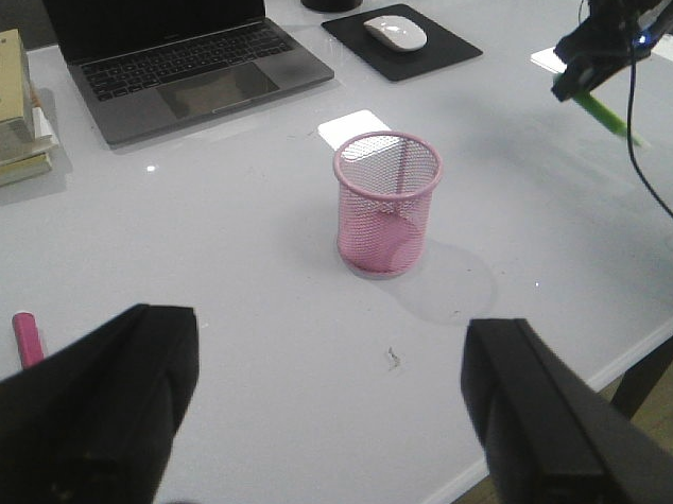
### distance from camera to the point at 304,172? No need to be exact.
~57 cm

### Which is farther from the spot the photo was taken from, the point at 97,100 or the point at 283,416?
the point at 97,100

### Report the depth value at the point at 603,46. No need to be exact.
~49 cm

### Does the camera see the point at 190,271 from a shorter distance than the point at 310,367? (Y/N)
N

### What is the depth value of the point at 269,245? No need to be exact.
~49 cm

### what's the real distance the point at 603,46 to the point at 269,245
No need to be exact.
~37 cm

